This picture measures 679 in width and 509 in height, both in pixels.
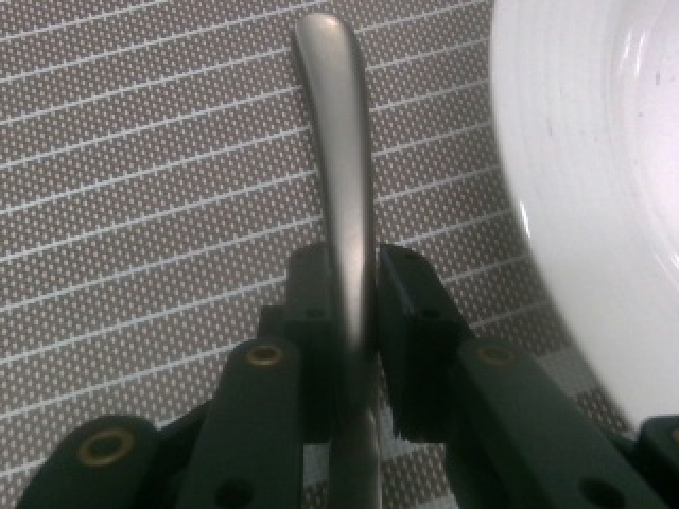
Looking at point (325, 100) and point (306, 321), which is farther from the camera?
point (325, 100)

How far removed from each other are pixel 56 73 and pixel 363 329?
0.360ft

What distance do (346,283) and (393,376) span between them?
0.072 feet

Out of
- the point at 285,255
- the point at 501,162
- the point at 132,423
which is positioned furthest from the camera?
the point at 285,255

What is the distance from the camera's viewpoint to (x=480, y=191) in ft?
0.410

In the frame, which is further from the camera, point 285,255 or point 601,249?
point 285,255

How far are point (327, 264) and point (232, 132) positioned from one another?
2.07 inches

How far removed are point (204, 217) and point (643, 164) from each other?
113 millimetres

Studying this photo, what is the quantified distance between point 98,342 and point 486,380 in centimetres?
9.0

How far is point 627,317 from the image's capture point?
8.9cm

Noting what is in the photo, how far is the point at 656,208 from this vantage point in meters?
0.120

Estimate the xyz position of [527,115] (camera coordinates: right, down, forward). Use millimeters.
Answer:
(37, -28, 95)

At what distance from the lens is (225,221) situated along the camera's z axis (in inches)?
4.62

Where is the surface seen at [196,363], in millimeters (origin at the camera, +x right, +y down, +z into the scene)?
(-35, 26, 110)

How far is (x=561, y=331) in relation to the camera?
118 mm

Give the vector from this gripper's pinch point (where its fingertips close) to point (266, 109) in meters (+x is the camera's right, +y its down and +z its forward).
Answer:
(-0.022, -0.047, 0.011)

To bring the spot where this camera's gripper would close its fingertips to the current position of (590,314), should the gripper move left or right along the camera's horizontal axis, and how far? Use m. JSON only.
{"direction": "right", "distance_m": 0.044}

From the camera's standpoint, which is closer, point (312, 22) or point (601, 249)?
point (601, 249)

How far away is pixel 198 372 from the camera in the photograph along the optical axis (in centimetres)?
10.9

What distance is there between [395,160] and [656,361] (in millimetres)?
73

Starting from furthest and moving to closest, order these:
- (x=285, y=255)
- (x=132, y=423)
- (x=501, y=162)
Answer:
(x=285, y=255)
(x=501, y=162)
(x=132, y=423)

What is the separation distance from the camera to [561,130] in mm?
97

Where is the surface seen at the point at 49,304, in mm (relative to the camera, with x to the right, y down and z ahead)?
(-72, 12, 110)

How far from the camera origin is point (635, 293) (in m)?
0.092

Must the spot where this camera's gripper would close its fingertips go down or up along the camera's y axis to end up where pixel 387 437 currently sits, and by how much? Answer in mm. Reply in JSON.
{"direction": "down", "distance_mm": 30}

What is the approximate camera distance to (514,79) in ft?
0.314

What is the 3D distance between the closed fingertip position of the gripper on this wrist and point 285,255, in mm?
17
